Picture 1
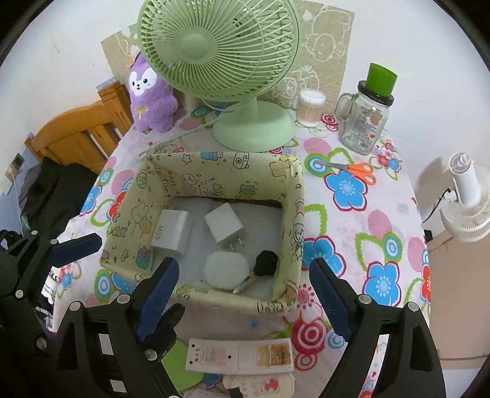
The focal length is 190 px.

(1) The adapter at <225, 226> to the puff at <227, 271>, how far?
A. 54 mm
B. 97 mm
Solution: A
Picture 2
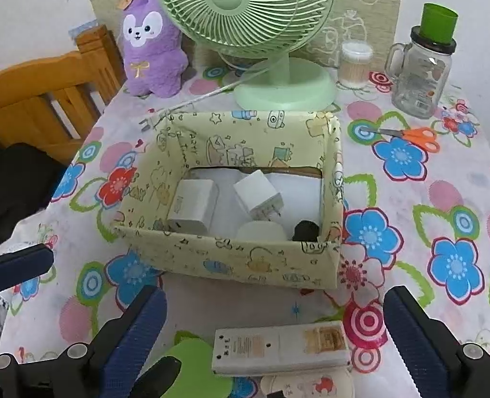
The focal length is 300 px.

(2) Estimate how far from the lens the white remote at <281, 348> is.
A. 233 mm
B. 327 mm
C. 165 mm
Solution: A
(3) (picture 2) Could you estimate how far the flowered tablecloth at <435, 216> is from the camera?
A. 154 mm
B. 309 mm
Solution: B
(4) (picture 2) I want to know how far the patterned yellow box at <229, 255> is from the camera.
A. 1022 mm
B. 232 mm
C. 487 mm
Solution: B
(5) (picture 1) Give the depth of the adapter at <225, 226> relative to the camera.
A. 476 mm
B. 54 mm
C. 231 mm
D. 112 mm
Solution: C
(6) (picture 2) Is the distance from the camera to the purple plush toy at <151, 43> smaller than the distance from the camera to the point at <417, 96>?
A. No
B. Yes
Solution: A
